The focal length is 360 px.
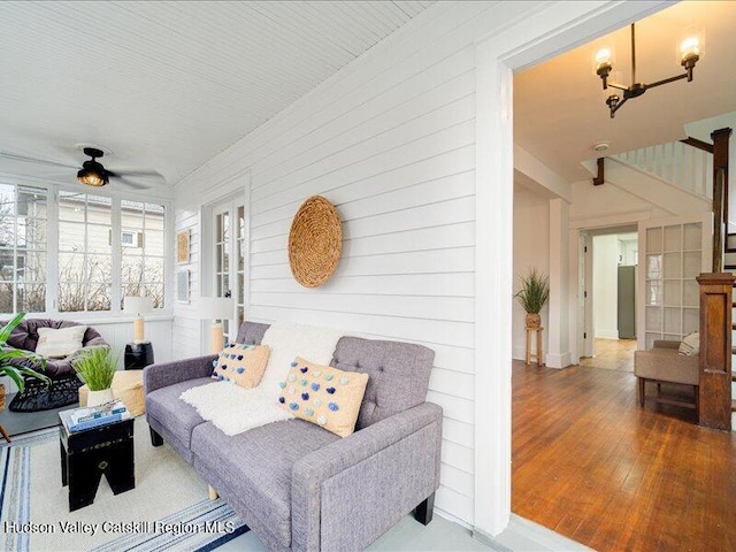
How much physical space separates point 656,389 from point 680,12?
3.99m

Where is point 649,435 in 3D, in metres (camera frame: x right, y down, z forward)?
(2.34, 1.33, 2.96)

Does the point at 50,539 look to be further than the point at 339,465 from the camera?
Yes

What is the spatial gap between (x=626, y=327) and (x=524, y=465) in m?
7.66

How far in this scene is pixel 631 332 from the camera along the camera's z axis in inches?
324

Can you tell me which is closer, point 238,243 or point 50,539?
point 50,539

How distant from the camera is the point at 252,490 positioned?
1.51 metres

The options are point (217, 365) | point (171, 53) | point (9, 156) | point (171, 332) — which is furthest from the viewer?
point (171, 332)

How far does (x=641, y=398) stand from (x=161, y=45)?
17.1 feet

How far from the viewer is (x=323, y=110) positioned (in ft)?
9.27

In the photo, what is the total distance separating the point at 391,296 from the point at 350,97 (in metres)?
1.50

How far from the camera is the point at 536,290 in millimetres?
5477

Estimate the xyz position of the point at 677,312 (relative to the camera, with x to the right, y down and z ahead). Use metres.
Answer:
(4.20, 0.49, 4.82)

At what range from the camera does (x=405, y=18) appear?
2.15 meters

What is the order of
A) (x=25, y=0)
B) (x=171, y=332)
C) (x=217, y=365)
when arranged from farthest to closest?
(x=171, y=332)
(x=217, y=365)
(x=25, y=0)

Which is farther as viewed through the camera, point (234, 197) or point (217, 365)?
point (234, 197)

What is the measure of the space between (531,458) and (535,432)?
18.9 inches

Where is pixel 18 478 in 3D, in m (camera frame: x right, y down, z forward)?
(-2.27, 1.32, 2.31)

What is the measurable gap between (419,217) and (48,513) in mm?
2660

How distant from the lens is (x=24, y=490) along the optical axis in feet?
7.19

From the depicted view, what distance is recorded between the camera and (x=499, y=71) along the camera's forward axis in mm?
1757

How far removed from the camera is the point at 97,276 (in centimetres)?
494

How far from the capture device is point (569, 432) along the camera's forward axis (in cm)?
299
